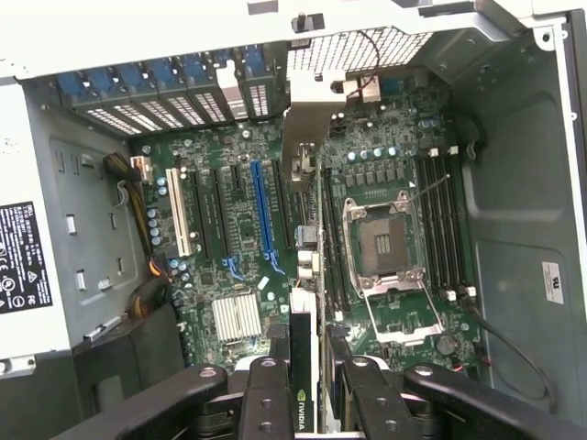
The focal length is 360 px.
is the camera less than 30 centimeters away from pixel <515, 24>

yes

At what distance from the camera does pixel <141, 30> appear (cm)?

20.8

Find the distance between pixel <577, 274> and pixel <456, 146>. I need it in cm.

17.6

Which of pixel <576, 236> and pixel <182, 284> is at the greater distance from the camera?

pixel <182, 284>

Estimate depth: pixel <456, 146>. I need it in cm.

36.6

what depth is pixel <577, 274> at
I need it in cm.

23.1

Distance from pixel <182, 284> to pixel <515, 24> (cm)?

34.0

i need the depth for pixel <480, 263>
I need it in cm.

36.4

